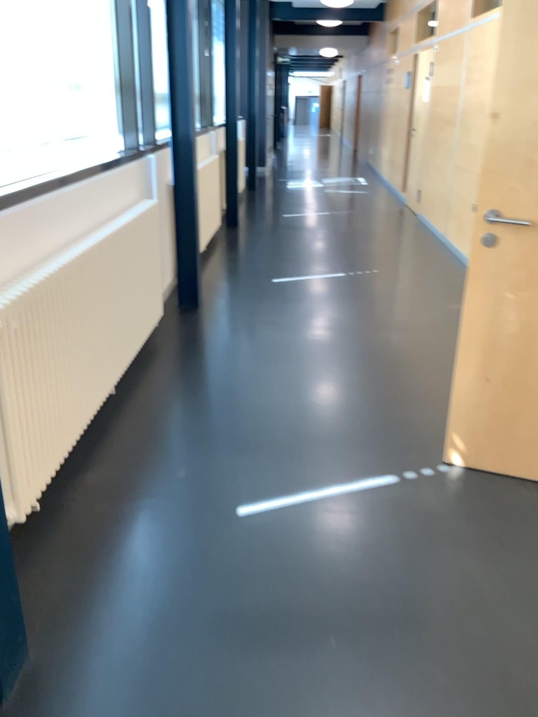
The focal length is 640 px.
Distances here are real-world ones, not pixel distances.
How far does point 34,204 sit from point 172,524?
131 centimetres

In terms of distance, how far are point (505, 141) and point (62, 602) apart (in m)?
2.12

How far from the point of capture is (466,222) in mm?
2409

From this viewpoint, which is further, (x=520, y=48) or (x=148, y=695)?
(x=520, y=48)

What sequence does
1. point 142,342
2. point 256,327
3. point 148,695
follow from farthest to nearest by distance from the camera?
point 256,327, point 142,342, point 148,695

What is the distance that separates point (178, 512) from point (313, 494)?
1.71 feet

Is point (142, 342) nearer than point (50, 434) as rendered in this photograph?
No

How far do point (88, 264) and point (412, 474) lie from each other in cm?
162

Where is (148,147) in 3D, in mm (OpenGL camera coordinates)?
(-766, 1345, -4053)

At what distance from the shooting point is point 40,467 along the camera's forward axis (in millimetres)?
2294

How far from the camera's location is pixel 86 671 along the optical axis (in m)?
1.73

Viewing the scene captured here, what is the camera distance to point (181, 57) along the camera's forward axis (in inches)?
159

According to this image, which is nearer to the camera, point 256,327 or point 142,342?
point 142,342

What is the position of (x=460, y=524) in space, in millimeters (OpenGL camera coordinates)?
(692, -601, -2348)

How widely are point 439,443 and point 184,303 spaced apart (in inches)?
91.5

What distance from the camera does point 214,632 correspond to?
186cm

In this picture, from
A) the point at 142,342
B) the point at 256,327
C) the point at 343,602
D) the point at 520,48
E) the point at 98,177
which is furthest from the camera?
the point at 256,327

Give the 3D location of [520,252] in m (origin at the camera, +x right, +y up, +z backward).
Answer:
(0.90, 0.38, -2.30)

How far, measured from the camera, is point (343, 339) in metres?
4.08

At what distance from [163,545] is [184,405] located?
108cm

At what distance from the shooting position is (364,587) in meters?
2.04

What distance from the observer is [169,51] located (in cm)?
401

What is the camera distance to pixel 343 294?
16.2 feet
